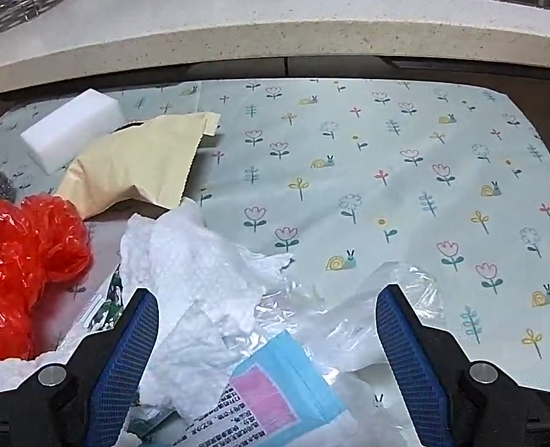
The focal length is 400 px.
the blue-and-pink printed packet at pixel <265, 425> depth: 13 centimetres
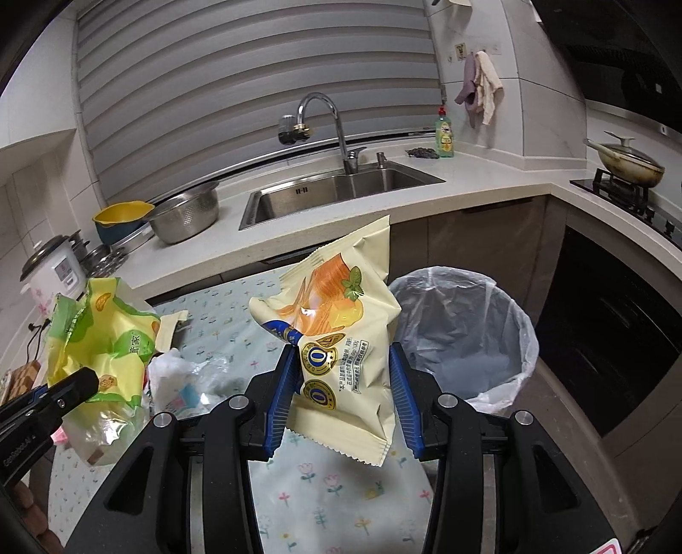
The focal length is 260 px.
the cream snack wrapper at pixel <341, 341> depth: 11 centimetres
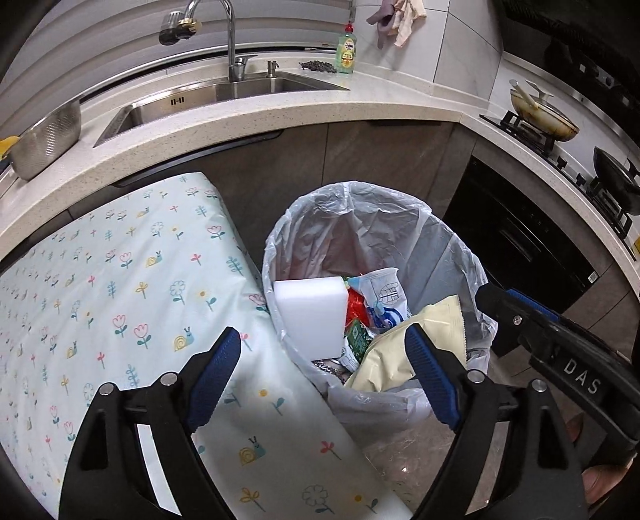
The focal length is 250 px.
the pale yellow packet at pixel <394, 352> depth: 22 centimetres
